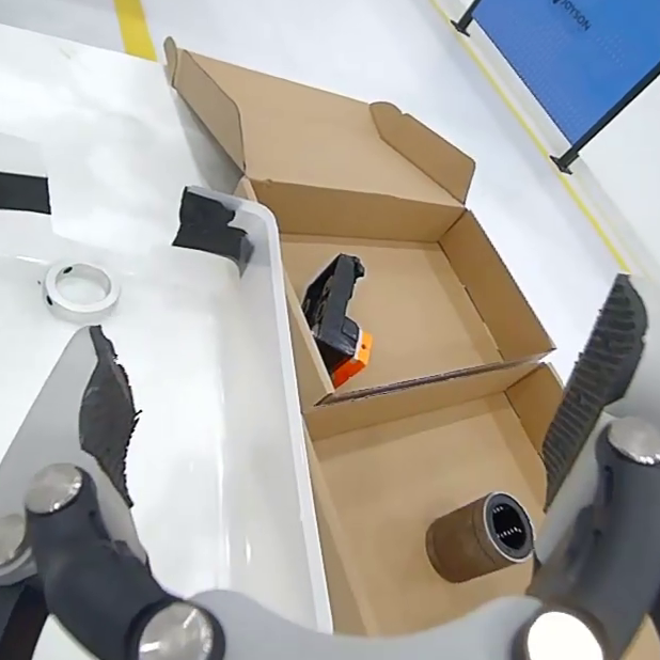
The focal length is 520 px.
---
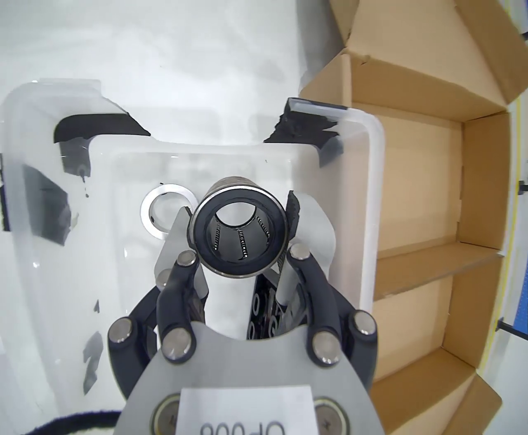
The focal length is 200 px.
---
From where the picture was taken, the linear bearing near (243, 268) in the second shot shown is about 108 millimetres away.
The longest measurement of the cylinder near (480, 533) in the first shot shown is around 83 millimetres.
